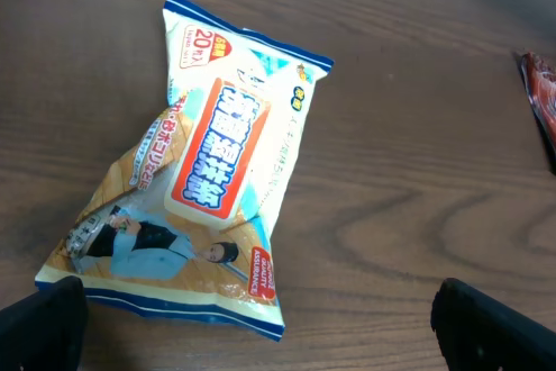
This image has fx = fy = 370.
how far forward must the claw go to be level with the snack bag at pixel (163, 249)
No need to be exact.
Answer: The forward offset of the snack bag at pixel (163, 249) from the gripper's fingertips along the gripper's pointing direction is 9 cm.
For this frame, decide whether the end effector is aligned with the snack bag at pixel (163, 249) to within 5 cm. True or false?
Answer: false
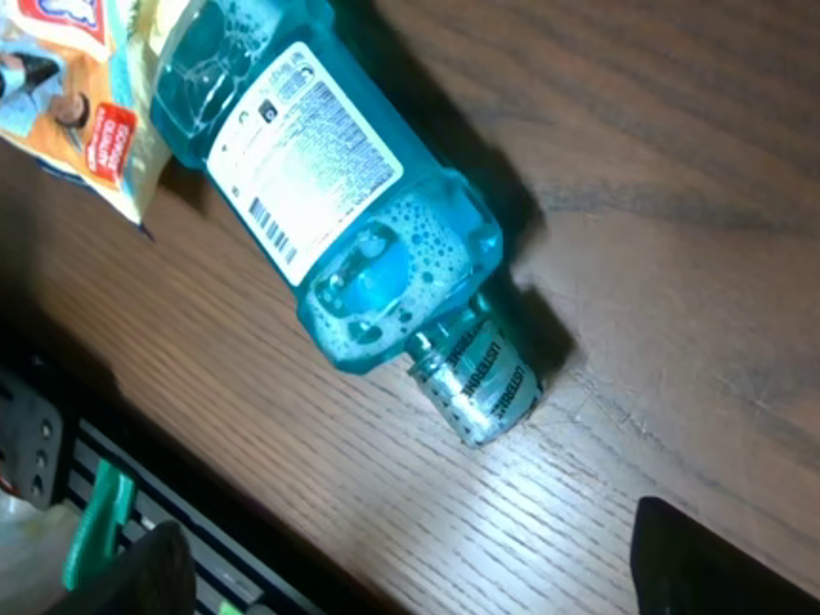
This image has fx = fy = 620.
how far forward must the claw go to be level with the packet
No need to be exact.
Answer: The forward offset of the packet from the gripper's fingertips along the gripper's pointing direction is 20 cm.
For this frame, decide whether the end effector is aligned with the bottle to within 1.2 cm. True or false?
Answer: false
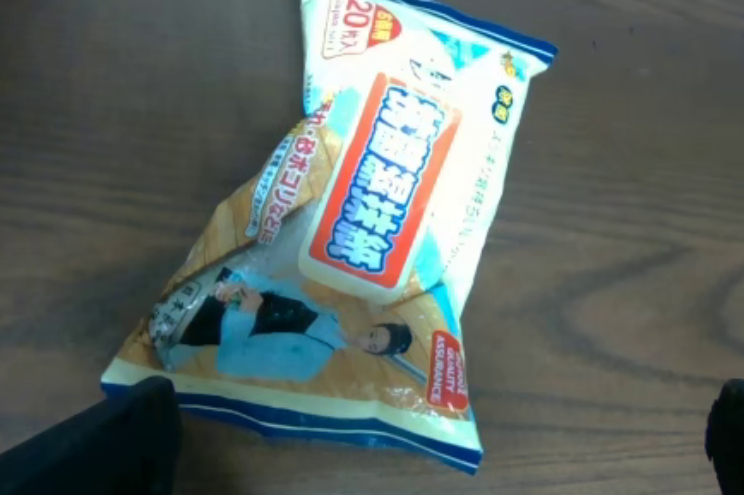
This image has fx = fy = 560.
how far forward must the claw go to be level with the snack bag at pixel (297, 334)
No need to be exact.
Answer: The forward offset of the snack bag from the gripper's fingertips along the gripper's pointing direction is 9 cm.
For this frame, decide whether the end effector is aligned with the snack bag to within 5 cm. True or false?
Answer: false
